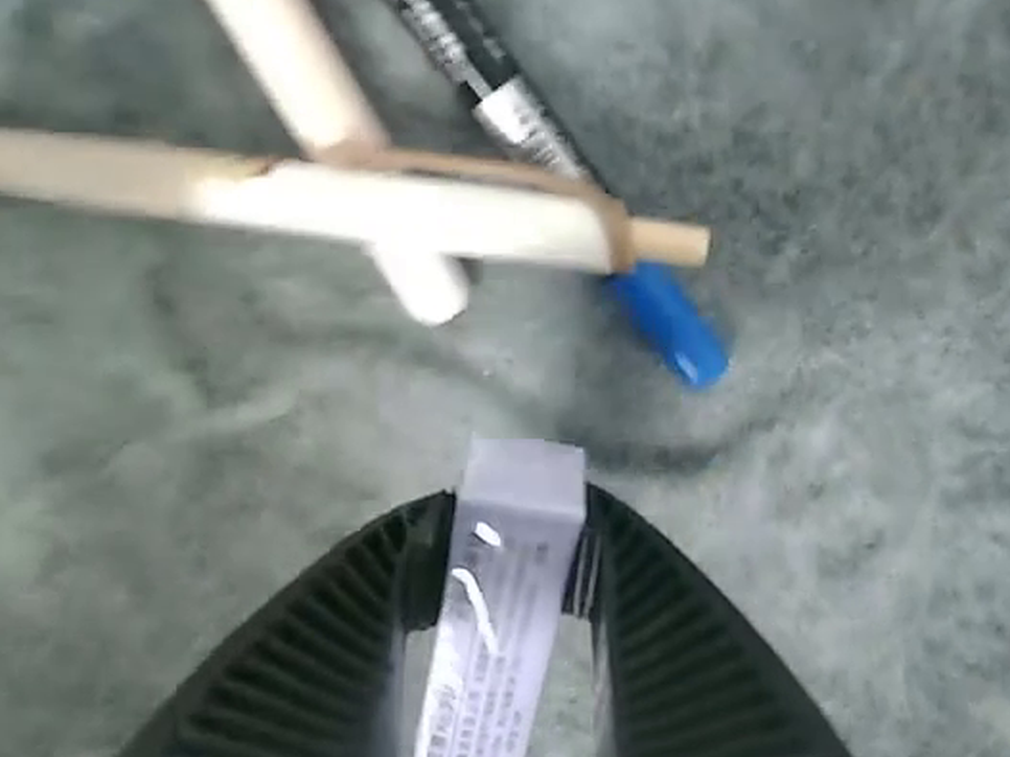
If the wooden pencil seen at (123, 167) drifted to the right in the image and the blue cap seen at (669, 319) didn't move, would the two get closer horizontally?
Yes

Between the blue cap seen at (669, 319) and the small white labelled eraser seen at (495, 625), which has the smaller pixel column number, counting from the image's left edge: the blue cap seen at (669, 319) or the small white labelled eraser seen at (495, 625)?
The small white labelled eraser

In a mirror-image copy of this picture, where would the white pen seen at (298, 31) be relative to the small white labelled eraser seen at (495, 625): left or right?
Right

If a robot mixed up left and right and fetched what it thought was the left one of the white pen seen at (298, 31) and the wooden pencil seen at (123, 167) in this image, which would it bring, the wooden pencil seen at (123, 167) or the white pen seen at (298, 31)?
The white pen

